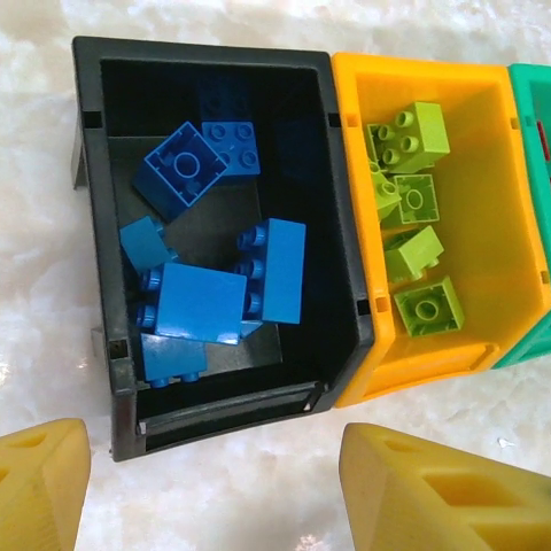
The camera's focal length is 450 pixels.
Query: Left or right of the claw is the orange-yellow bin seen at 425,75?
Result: Right.
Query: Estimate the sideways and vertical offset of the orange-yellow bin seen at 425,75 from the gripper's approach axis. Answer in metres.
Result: 0.110 m right and 0.065 m up.
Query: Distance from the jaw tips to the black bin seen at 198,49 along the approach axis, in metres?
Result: Approximately 0.149 m.
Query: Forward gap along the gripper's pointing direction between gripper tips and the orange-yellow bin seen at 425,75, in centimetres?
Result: Approximately 19.0 cm.
